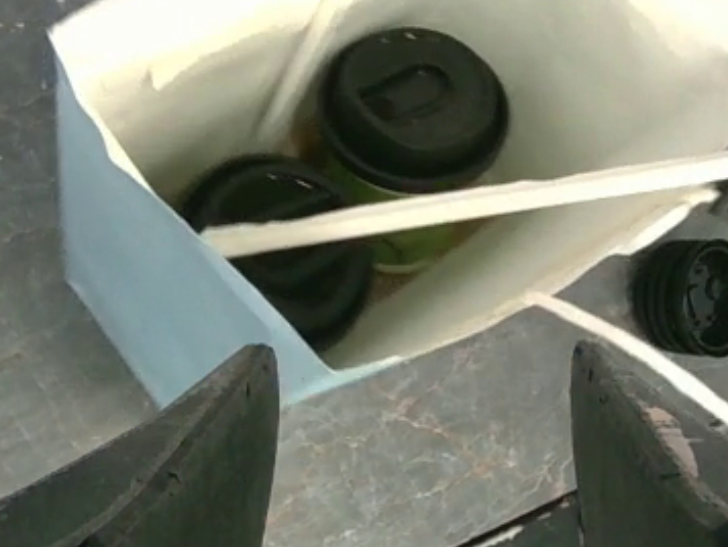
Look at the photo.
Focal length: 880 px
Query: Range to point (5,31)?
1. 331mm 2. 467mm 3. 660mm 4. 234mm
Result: 2
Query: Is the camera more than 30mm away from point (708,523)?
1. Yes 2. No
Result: 1
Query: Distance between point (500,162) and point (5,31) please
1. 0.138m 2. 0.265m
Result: 2
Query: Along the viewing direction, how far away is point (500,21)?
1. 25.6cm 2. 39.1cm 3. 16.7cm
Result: 2
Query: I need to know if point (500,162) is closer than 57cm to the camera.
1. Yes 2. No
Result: 1
